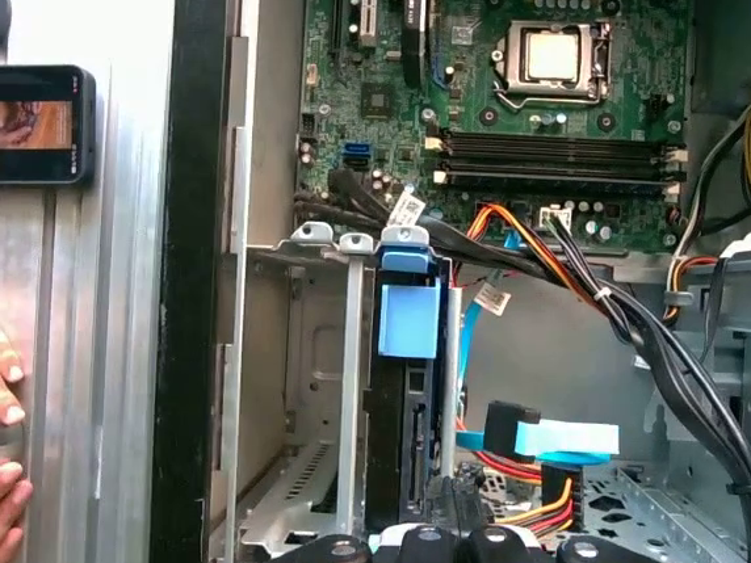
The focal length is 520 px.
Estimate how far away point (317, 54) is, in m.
0.329
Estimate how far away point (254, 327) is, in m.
0.269
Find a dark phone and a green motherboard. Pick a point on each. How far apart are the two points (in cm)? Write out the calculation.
Dark phone: at (47, 101), depth: about 33.8 cm
Green motherboard: at (613, 25), depth: about 32.9 cm
Offset across the image: about 37.1 cm
Depth offset = 33.8 - 32.9 = 0.9 cm
Total distance = sqrt(offset across the image^2 + depth offset^2) = sqrt(37.1^2 + 0.9^2) = 37.1 cm
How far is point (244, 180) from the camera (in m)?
0.180
